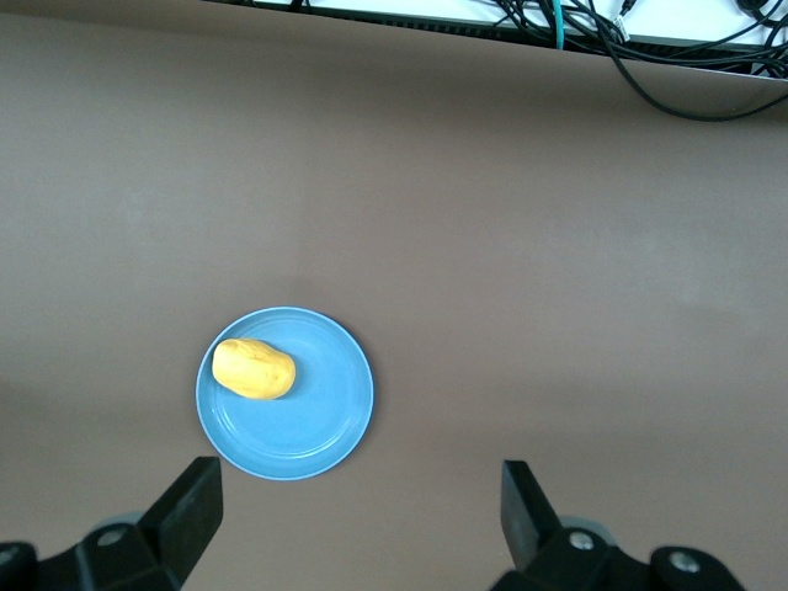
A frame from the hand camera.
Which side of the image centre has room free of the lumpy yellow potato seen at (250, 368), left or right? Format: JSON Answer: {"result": "right"}
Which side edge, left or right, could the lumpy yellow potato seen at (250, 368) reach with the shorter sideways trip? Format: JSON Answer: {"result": "left"}
